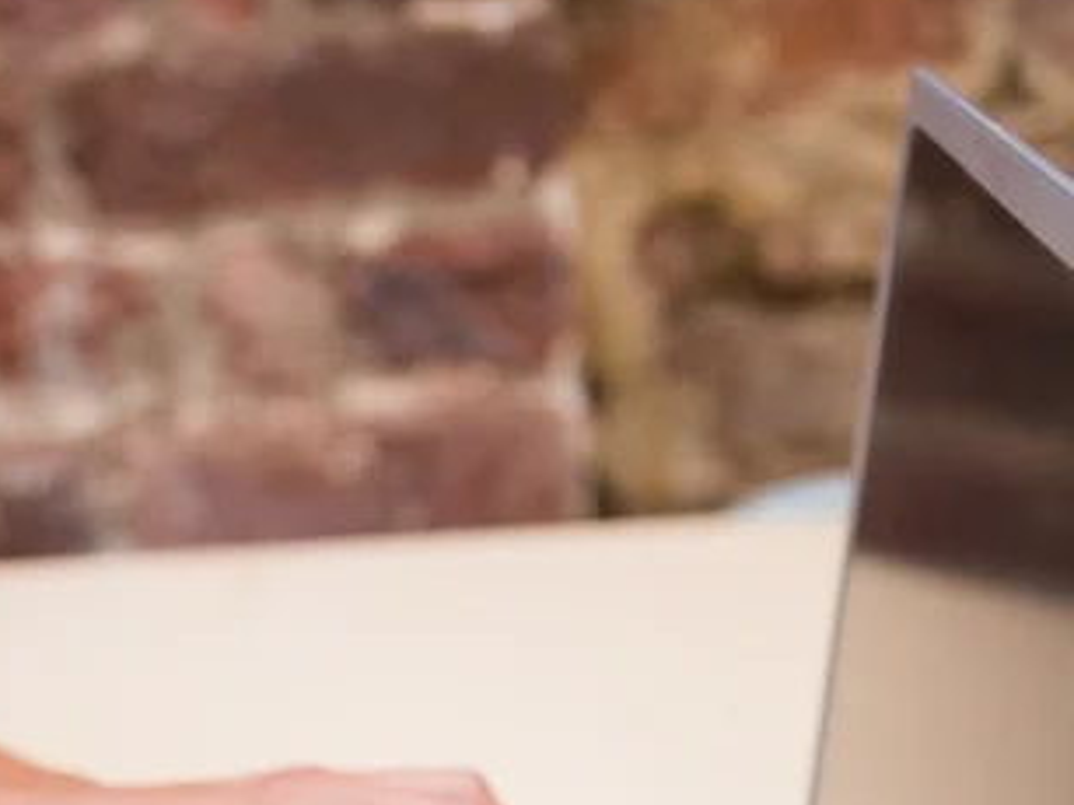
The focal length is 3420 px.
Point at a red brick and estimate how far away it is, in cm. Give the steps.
Pixel: (316, 117)
Edge pixels: (71, 145), (564, 92)
Size in the image = sqrt((564 - 71)**2 + (145 - 92)**2) = 496 px
True size ~ 20.1 cm
Depth = focal length * true size / size in the image = 3420 * 20.1 / 496 = 138.6 cm
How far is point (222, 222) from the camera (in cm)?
141.0
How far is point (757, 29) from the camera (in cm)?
143.9
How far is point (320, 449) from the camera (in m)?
1.466
